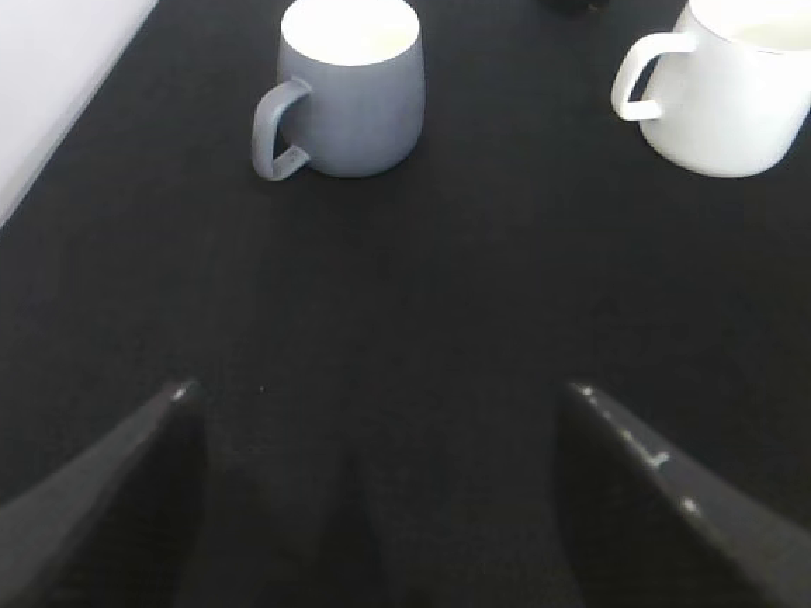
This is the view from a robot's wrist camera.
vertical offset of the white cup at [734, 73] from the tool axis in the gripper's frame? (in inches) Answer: It's 1.1 inches up in the gripper's frame.
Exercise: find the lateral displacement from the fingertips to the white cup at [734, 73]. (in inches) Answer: I'd say 7.7 inches right.
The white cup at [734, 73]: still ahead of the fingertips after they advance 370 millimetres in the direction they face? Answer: Nope.
